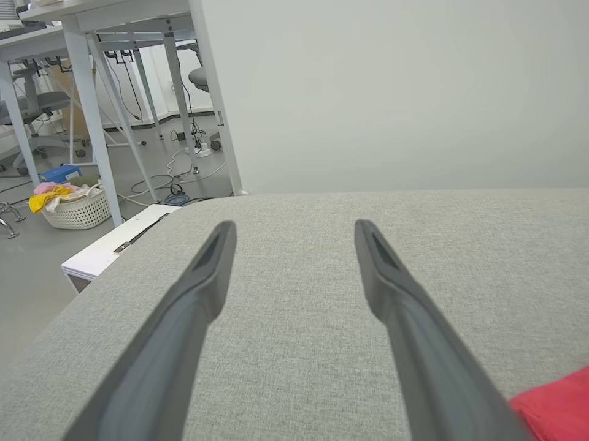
From where the picture was taken, pixel x=516, y=387 is about 20 cm away.
The 3D distance between pixel x=575, y=395 and pixel x=11, y=329 comes to 123 cm.
The depth of pixel x=31, y=386 is 24 cm.
Pixel x=265, y=374 and pixel x=103, y=241 sit about 78 cm from each other.
Comparing how far pixel x=103, y=241 and pixel x=265, y=374 are from the camera, the nearer is pixel x=265, y=374.
Between pixel x=516, y=387 and pixel x=31, y=386, the distance is 38 cm.
